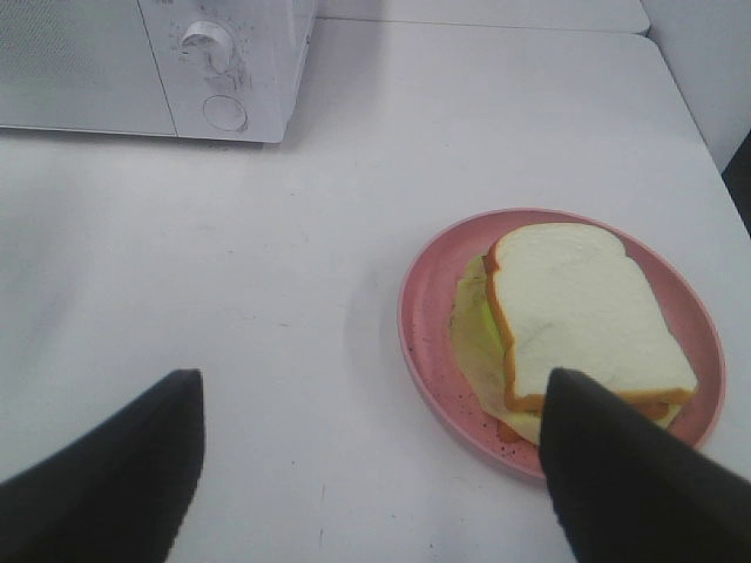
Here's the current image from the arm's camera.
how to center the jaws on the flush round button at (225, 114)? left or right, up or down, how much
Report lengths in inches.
4.6 in left, then 0.4 in up
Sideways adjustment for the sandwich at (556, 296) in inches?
4.7 in right
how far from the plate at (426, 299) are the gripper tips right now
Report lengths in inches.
11.9 in
